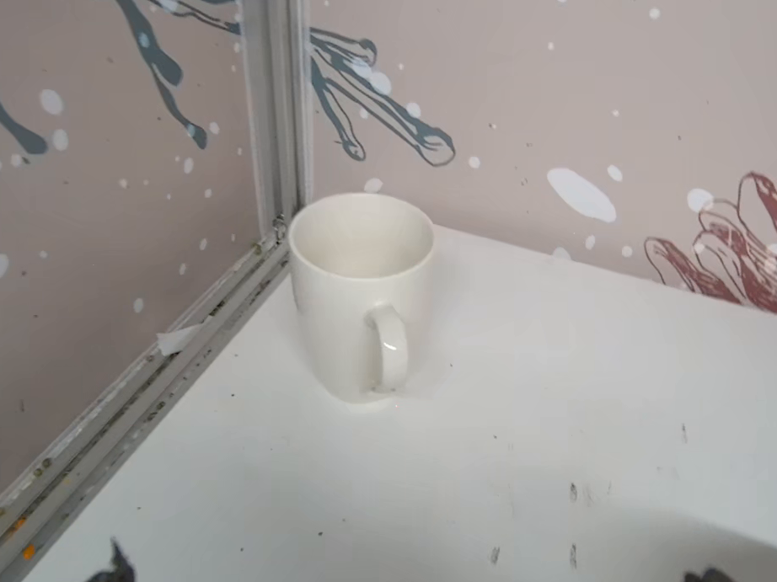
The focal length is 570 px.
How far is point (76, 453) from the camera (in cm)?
36.9
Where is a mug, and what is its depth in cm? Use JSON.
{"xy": [358, 240], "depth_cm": 34.7}
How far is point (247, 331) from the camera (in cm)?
39.5
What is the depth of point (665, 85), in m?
0.42
